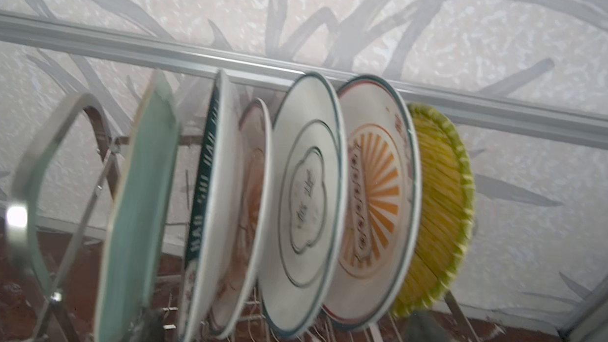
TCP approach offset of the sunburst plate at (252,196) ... 0.120 meters
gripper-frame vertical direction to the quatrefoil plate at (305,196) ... down
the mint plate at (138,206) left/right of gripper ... left
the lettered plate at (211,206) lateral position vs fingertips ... left 0.036 meters
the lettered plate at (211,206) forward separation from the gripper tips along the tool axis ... 0.083 meters
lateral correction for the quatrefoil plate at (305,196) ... right
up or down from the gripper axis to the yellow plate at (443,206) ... down
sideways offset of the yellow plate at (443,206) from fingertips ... right 0.128 meters
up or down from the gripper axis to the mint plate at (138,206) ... down
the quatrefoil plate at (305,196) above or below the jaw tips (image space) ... above
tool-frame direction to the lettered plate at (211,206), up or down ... down
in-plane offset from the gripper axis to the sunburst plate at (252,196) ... left 0.018 meters, down 0.046 meters
